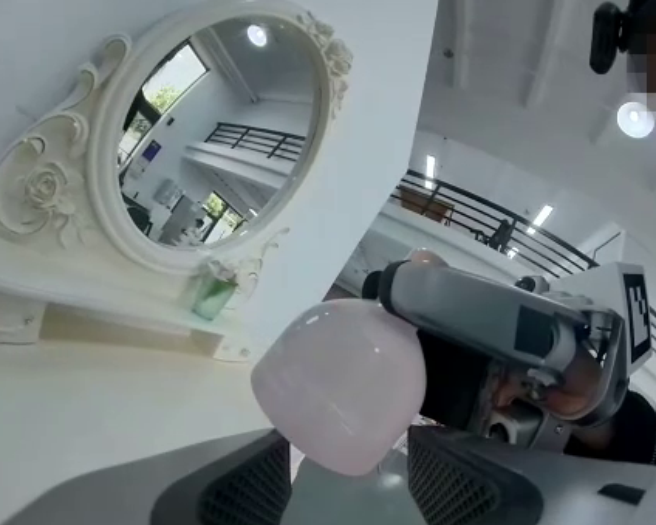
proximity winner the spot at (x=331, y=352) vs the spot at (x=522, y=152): the spot at (x=331, y=352)
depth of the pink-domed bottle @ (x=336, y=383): 7.7 cm
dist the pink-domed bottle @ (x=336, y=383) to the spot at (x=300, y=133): 524.8 cm
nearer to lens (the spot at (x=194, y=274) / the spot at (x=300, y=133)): the spot at (x=194, y=274)
